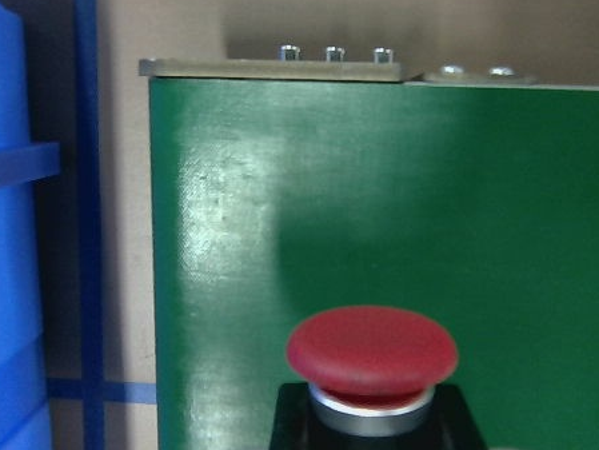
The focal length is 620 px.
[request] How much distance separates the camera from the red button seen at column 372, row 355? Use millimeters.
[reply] The depth is 132 millimeters.
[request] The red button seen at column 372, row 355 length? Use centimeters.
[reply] About 3.7 centimeters, I think.
